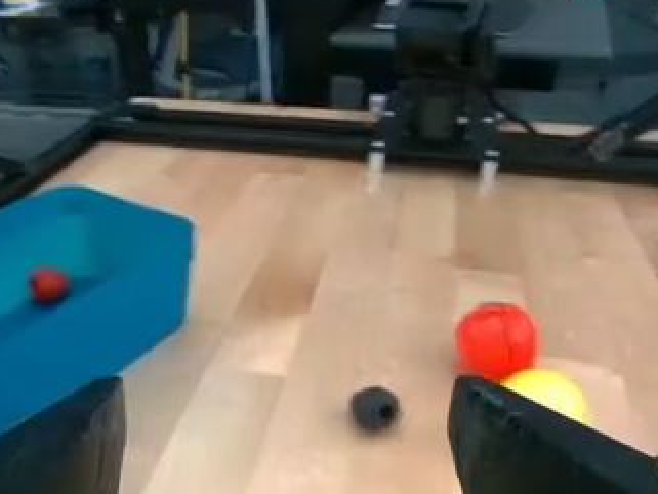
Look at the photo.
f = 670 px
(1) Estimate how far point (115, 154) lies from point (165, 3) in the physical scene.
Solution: 446 millimeters
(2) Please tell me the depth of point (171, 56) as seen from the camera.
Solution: 2495 millimeters
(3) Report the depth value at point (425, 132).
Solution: 681 millimeters
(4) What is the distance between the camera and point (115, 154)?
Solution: 696 millimeters
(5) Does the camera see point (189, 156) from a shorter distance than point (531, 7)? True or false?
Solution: true
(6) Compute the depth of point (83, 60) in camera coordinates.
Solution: 3461 millimeters
